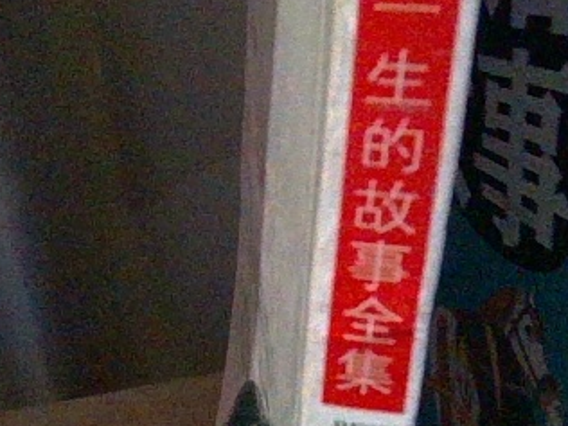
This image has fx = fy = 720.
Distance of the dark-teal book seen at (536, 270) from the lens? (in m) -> Maybe 0.144m.
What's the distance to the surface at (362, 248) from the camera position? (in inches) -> That's 2.4in.
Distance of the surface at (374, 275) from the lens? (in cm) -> Maybe 6.2cm.
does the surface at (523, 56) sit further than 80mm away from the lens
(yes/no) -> Yes.
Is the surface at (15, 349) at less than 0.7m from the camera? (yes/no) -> Yes.
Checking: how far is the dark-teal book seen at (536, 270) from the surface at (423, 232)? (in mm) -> Close to 91mm.
